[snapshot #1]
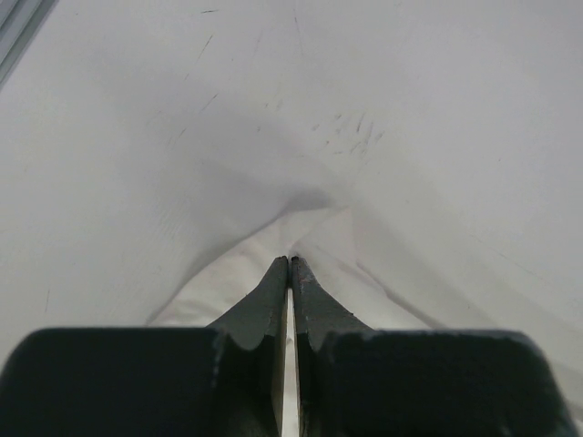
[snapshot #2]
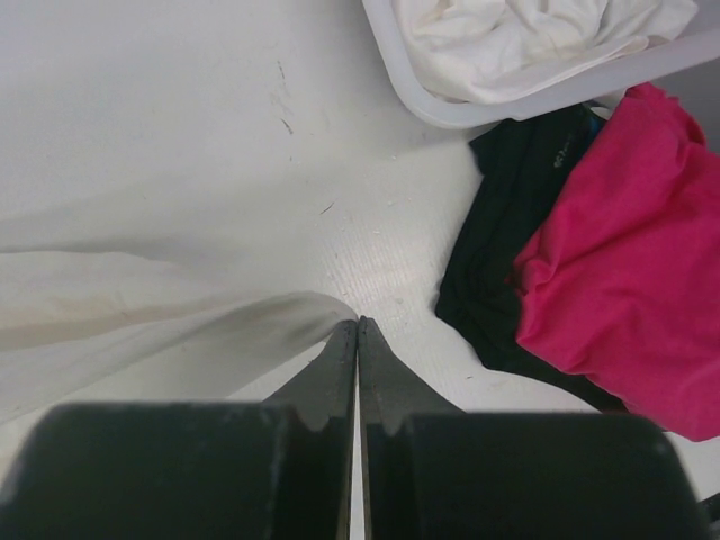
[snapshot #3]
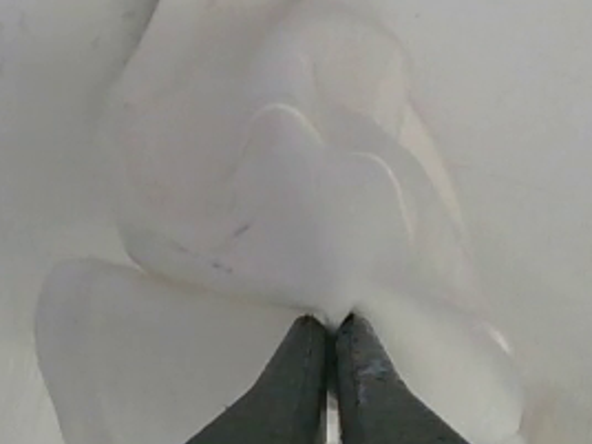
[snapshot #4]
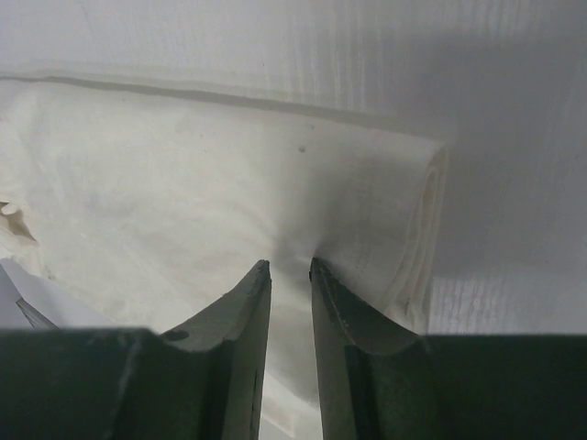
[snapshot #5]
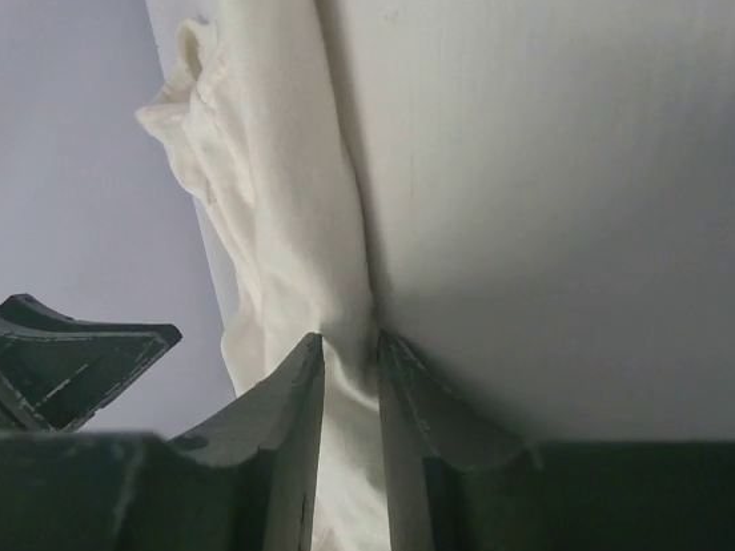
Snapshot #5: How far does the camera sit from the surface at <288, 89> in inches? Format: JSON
{"answer_in": 5.5}
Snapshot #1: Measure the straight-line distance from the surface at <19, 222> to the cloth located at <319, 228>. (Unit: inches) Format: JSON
{"answer_in": 9.5}
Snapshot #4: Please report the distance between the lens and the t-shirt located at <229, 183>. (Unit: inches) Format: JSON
{"answer_in": 6.0}
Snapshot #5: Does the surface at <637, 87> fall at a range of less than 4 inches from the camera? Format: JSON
{"answer": true}
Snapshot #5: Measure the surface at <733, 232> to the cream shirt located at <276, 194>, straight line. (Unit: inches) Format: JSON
{"answer_in": 4.5}
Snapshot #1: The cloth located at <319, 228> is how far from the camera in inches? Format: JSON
{"answer_in": 12.0}
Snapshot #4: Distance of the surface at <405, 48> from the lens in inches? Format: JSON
{"answer_in": 3.7}
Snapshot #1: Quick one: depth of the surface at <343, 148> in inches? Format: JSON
{"answer_in": 12.1}
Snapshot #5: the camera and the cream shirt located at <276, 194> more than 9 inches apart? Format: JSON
{"answer": false}
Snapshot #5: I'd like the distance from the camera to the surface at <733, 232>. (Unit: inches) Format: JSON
{"answer_in": 2.3}
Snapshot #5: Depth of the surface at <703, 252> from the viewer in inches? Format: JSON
{"answer_in": 2.4}
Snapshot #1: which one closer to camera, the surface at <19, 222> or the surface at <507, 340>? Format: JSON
{"answer": "surface at <507, 340>"}
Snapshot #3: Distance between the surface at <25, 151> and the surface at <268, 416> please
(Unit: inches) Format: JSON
{"answer_in": 14.0}
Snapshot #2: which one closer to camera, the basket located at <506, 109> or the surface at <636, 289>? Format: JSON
{"answer": "basket located at <506, 109>"}
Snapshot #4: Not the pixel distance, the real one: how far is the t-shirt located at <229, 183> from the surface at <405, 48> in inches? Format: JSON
{"answer_in": 3.4}
